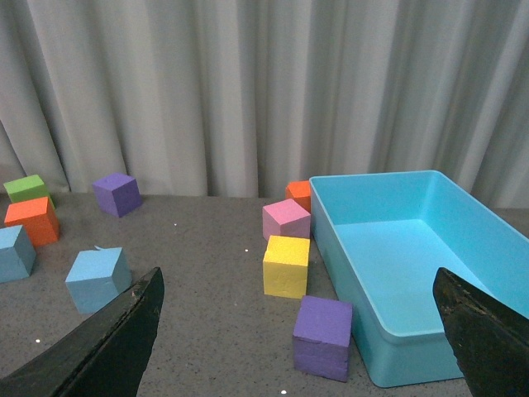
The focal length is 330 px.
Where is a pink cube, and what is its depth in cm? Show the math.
Position in the image: (285, 219)
Opposite edges: (262, 220), (310, 218)
Size in pixels = √((310 − 262)² + (220 − 218)²) = 48 px
Real size ≈ 8.0 cm
Distance = focal length × real size ÷ size in pixels = 330 × 8.0 ÷ 48 = 55.0 cm
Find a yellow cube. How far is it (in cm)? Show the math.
Position in the image: (281, 252)
Opposite edges: (283, 296), (287, 236)
Size in pixels = √((287 − 283)² + (296 − 236)²) = 60 px
Real size ≈ 8.2 cm
Distance = focal length × real size ÷ size in pixels = 330 × 8.2 ÷ 60 = 45.1 cm
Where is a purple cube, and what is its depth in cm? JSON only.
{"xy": [323, 334], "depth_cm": 33.2}
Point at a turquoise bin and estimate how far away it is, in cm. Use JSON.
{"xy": [364, 346], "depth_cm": 35.4}
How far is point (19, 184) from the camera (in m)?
0.62
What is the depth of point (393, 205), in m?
0.59
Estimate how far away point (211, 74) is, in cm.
60.1
